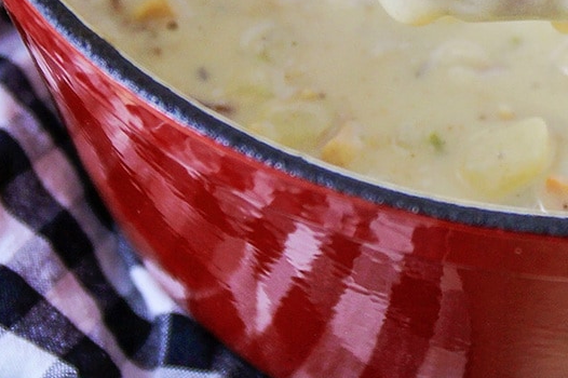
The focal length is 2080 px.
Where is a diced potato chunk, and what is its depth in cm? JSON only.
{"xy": [508, 157], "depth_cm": 35.7}
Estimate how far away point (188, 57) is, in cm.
37.5
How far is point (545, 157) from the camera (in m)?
0.359
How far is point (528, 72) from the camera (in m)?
0.377
